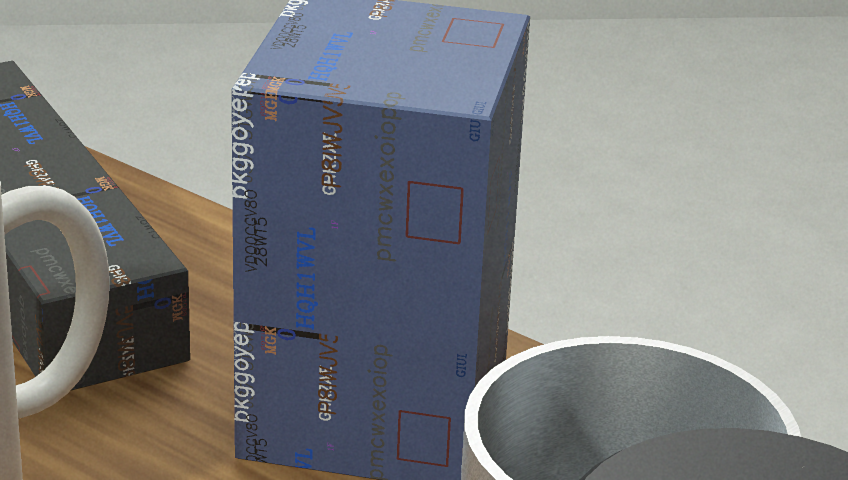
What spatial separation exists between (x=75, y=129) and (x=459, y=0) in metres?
0.653

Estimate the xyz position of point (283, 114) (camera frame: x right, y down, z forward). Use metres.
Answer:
(-0.039, -0.035, 0.554)

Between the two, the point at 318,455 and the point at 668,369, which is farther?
the point at 318,455

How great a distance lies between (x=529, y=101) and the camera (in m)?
2.767

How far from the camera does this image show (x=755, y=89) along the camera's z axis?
283.0 centimetres

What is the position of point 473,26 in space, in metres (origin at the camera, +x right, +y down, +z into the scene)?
(0.015, -0.064, 0.595)

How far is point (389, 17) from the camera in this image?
0.599m

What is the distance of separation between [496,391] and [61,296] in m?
0.193

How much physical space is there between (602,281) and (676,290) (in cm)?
8.7

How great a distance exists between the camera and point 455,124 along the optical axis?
0.545m

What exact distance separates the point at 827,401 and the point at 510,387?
1.716 meters

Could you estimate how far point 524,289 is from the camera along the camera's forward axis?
232.9 centimetres

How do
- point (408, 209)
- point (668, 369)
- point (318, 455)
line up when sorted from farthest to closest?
1. point (318, 455)
2. point (408, 209)
3. point (668, 369)

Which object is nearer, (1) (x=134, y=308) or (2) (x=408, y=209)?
(2) (x=408, y=209)

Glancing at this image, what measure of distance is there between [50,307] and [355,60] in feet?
0.436

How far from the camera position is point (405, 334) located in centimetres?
58.1

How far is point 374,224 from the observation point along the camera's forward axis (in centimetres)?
56.5

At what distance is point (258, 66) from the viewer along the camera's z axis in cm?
56.5

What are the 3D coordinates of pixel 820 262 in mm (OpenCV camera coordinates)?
(478, 27, 2411)

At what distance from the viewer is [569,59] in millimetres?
2894

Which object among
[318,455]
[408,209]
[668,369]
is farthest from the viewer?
[318,455]

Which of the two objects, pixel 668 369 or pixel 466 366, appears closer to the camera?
pixel 668 369

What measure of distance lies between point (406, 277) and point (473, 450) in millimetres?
121
